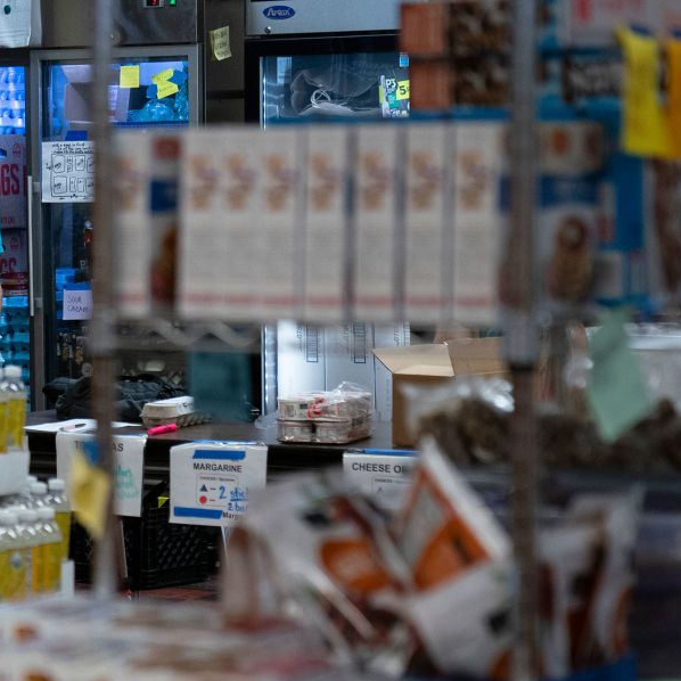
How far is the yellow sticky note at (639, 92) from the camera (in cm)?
407.8
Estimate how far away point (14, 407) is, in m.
8.758
